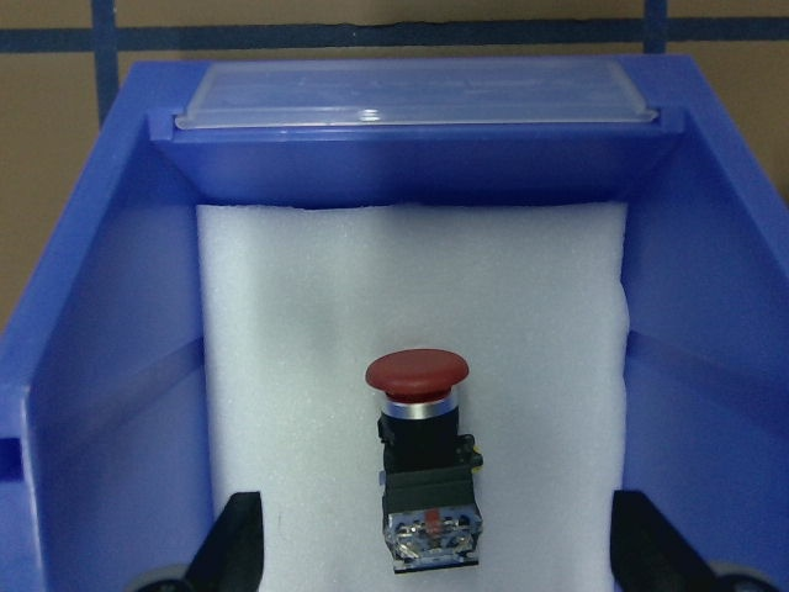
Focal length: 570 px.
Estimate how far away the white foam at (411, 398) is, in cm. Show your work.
Actual span ~ 17.0 cm
Edges: (208, 400), (624, 397)
Apparent span = sqrt((624 - 208)**2 + (400 - 397)**2) = 416 px
Distance = focal length * actual span / apparent span = 570 * 17.0 / 416 = 23.3 cm
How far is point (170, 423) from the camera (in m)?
0.200
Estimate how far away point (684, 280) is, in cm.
18.8
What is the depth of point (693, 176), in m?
0.181
